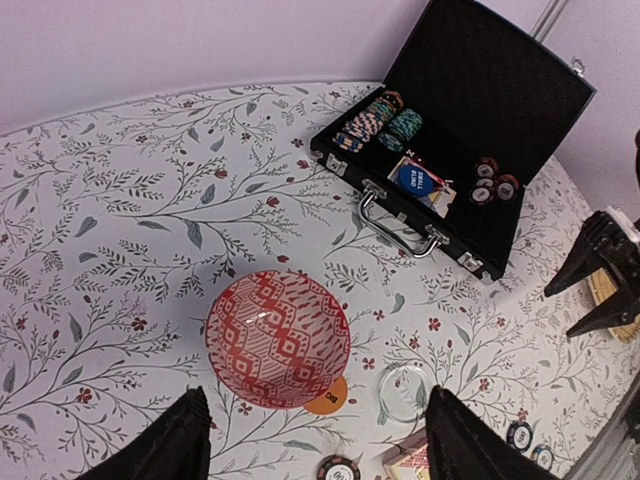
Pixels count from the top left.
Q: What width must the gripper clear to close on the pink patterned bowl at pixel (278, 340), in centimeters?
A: Close to 11.7cm.
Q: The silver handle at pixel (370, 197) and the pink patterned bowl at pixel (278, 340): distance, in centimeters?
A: I get 20.2cm.
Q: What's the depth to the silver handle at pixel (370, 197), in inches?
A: Estimated at 16.0in.
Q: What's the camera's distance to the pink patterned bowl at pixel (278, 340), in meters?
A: 0.306m from the camera.
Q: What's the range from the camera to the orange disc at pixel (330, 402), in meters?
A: 0.291m.
